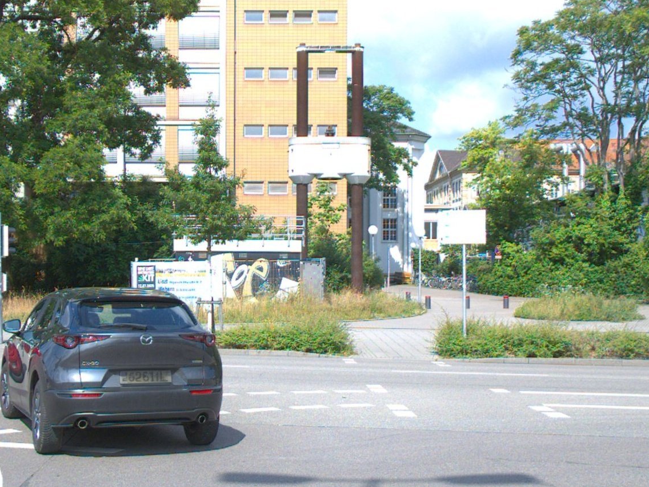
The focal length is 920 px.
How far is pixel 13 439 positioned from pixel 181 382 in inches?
92.4

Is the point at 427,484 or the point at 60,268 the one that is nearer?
the point at 427,484

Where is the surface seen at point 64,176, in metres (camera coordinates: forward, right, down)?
(34.07, -9.73, -2.39)

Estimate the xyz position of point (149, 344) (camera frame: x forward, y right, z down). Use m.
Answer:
(8.12, -1.55, 0.86)

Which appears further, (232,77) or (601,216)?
(232,77)

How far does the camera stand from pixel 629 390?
15.2 meters

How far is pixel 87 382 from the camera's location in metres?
7.86

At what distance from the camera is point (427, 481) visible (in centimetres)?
754

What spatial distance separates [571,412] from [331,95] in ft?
168

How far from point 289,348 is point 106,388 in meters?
14.7

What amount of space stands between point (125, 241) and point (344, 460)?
33.7 m

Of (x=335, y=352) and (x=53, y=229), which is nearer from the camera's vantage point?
(x=335, y=352)

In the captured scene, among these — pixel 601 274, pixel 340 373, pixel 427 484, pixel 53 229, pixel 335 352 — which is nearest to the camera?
pixel 427 484

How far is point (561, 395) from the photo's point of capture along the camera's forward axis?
564 inches

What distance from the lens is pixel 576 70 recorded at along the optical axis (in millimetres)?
52195

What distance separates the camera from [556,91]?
55.9m

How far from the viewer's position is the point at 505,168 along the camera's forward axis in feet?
191

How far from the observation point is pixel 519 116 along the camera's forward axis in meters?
51.9

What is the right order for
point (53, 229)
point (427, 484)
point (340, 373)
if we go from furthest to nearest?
point (53, 229), point (340, 373), point (427, 484)

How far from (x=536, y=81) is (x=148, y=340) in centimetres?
4924

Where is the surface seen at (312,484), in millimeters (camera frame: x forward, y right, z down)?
(7225, -99, 1807)

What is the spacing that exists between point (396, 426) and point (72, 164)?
2615cm

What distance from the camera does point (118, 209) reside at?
116ft
